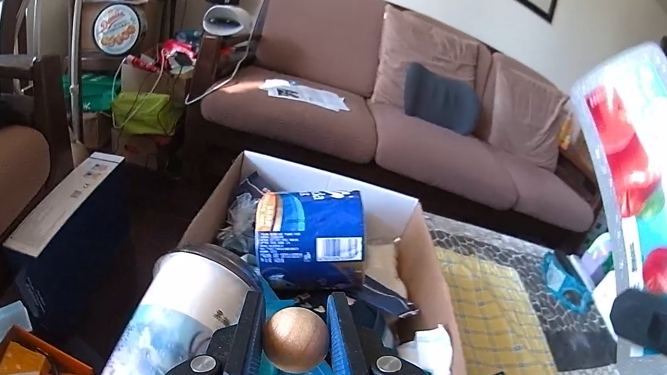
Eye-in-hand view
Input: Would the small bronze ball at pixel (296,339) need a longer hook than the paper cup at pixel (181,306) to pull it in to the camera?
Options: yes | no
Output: no
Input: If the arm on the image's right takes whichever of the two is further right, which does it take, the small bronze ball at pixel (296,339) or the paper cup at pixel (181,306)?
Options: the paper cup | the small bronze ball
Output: the small bronze ball
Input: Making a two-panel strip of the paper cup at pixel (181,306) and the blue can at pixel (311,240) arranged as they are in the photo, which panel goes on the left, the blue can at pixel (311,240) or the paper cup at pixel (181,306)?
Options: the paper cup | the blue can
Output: the paper cup
